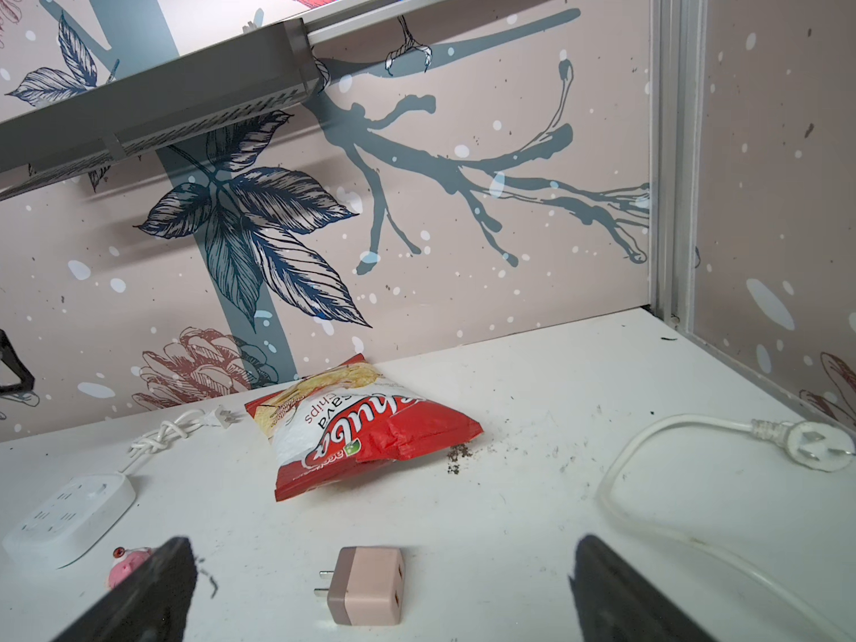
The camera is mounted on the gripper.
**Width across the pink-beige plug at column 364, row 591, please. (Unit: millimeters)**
The pink-beige plug at column 364, row 591: about 50 millimeters.

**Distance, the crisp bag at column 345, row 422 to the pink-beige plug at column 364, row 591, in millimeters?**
Approximately 142 millimeters.

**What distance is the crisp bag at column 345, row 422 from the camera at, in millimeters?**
Roughly 367 millimeters.

